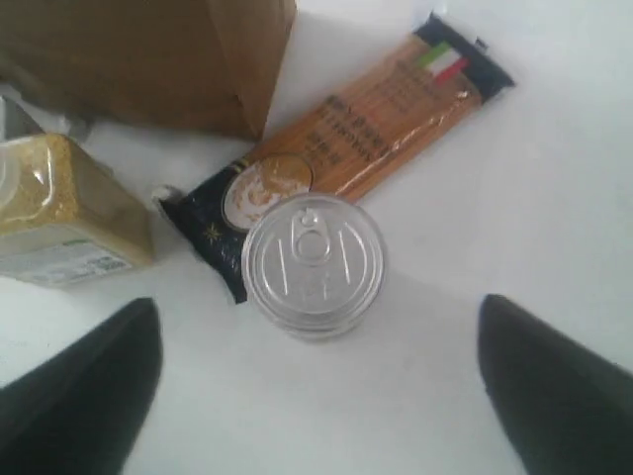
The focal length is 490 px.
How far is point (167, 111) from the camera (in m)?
0.354
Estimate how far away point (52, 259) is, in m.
0.302
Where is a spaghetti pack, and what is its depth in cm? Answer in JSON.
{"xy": [365, 129], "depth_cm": 39.6}
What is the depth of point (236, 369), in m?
0.348
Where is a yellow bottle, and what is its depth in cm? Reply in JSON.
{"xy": [58, 213], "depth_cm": 25.0}
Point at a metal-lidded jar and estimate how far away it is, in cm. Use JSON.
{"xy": [313, 259], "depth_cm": 25.5}
